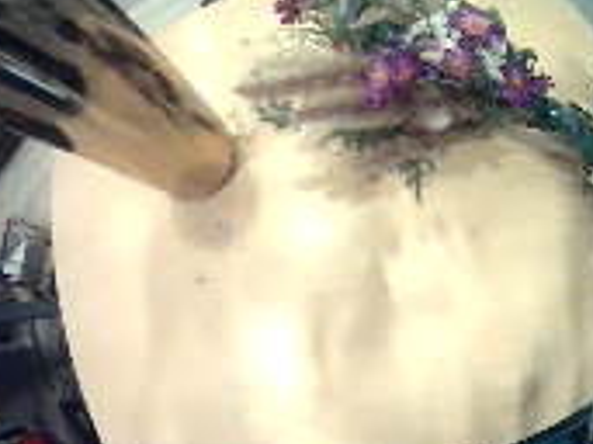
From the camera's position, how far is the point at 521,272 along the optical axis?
0.735ft

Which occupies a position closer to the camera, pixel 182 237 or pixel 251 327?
pixel 251 327

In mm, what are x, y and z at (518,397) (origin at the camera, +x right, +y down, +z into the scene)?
(261, 179, 190)

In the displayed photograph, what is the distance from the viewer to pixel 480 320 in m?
0.22

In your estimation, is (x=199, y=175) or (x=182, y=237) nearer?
(x=199, y=175)

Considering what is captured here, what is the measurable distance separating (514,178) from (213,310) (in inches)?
14.85

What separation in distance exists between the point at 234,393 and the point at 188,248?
18.0cm

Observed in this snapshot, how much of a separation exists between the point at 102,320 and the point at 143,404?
0.440ft

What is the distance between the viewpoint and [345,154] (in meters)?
0.27

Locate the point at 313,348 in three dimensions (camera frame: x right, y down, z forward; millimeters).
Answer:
(19, 129, 244)

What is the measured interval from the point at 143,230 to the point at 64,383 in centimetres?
140.4

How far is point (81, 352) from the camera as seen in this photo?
0.29 metres

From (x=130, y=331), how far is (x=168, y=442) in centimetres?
16.6

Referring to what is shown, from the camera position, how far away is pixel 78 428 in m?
0.78

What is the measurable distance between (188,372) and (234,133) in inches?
11.60

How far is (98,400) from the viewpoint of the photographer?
0.892ft

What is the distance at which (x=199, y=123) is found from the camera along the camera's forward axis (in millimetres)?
222

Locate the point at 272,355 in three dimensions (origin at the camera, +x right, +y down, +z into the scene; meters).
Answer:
(-0.026, 0.141, 0.249)

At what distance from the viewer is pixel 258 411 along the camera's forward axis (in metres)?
0.24

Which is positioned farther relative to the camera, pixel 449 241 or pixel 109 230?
pixel 109 230

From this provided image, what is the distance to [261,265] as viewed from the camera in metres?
0.27
